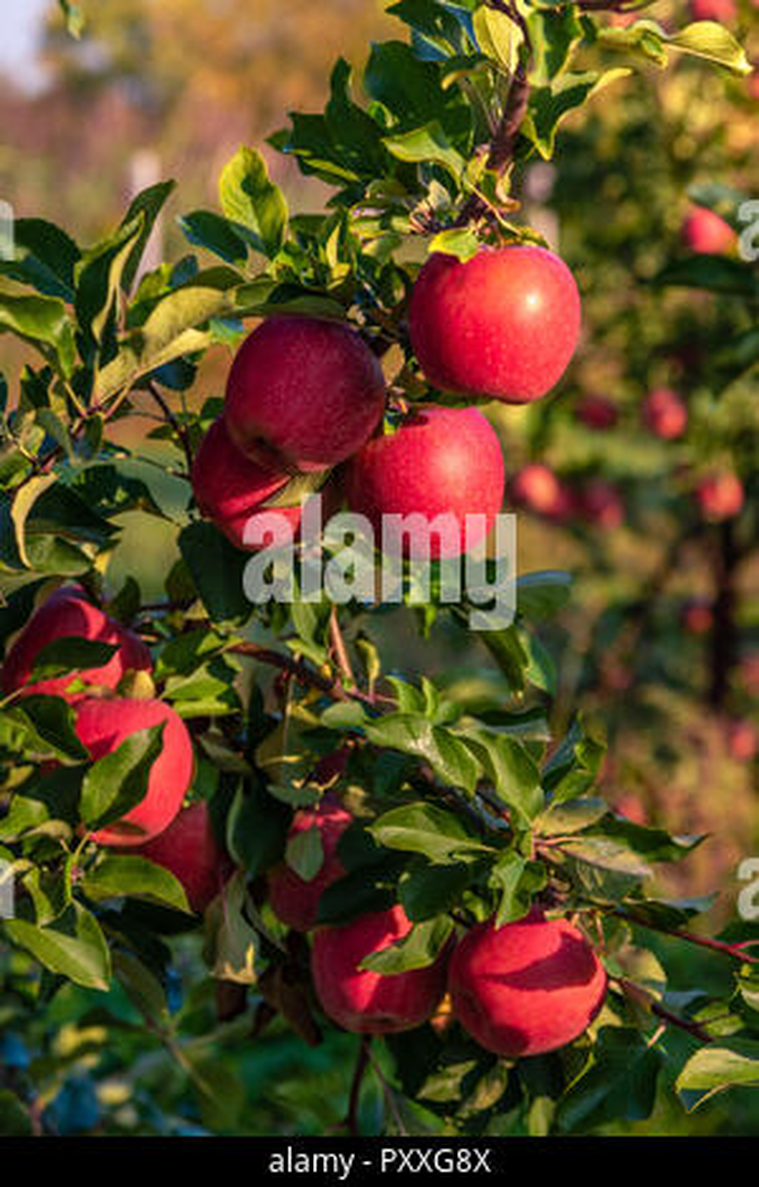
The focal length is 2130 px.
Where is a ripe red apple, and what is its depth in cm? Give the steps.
Position in the image: (497, 322)
Edges: (411, 327), (578, 317)
Size in the image = √((578 - 411)² + (327 - 317)²) = 167 px
True size ≈ 7.7 cm
Depth = focal length · true size / size in the image = 2130 · 7.7 / 167 = 98.2 cm
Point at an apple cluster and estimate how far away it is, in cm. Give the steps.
Position in the image: (345, 403)
Edges: (198, 499), (578, 307)
Size in the image = √((578 - 198)² + (499 - 307)²) = 426 px
True size ≈ 19.7 cm
Depth = focal length · true size / size in the image = 2130 · 19.7 / 426 = 98.5 cm
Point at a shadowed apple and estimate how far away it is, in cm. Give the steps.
Position in the image: (302, 396)
Edges: (239, 449), (363, 342)
Size in the image = √((363 - 239)² + (449 - 342)²) = 164 px
True size ≈ 7.5 cm
Depth = focal length · true size / size in the image = 2130 · 7.5 / 164 = 97.4 cm
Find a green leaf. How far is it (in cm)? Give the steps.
Position in the image: (426, 833)
Edges: (373, 823), (487, 846)
Size in the image = √((487 - 373)² + (846 - 823)²) = 116 px
True size ≈ 5.5 cm
Depth = focal length · true size / size in the image = 2130 · 5.5 / 116 = 101.0 cm
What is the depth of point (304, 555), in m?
1.054
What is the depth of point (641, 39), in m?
0.925
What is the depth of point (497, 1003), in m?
1.055
